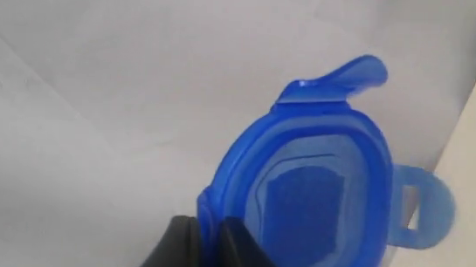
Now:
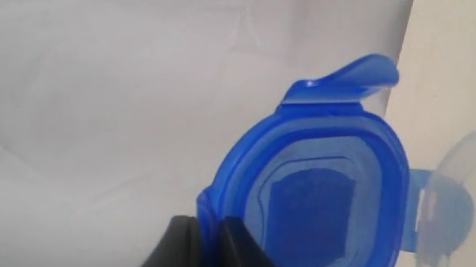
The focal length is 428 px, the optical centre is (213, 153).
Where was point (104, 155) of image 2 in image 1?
[152, 107]
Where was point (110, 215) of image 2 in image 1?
[147, 173]
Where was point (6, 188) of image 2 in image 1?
[39, 124]
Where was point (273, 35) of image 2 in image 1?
[359, 6]
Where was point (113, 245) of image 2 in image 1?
[144, 207]
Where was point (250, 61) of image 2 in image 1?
[328, 31]
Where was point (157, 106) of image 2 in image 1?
[219, 63]
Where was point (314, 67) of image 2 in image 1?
[395, 50]
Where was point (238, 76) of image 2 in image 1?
[312, 45]
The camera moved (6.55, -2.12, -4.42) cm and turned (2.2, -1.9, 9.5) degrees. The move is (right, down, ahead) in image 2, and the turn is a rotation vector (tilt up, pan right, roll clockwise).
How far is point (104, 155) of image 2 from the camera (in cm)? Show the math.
In image 1: (152, 107)
Lens distortion: small
Without the rotation = (152, 107) rotated by (-2.2, 1.9, -9.5) degrees = (161, 133)
Parallax in x = 161 - 104 = 57 px
Pixels from centre = 161 - 213 = -52 px
Depth = (focal length * move right - pixels from centre * move ahead) / parallax = (428 * 6.55 - (-52) * (-4.42)) / 57 = (2803.4 - 229.84) / 57 = 2573.56 / 57 = 45.2 cm
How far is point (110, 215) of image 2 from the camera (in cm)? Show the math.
In image 1: (147, 173)
Lens distortion: small
Without the rotation = (147, 173) rotated by (-2.2, 1.9, -9.5) degrees = (167, 199)
Parallax in x = 167 - 110 = 57 px
Pixels from centre = 167 - 213 = -46 px
Depth = (focal length * move right - pixels from centre * move ahead) / parallax = (428 * 6.55 - (-46) * (-4.42)) / 57 = (2803.4 - 203.32) / 57 = 2600.08 / 57 = 45.6 cm
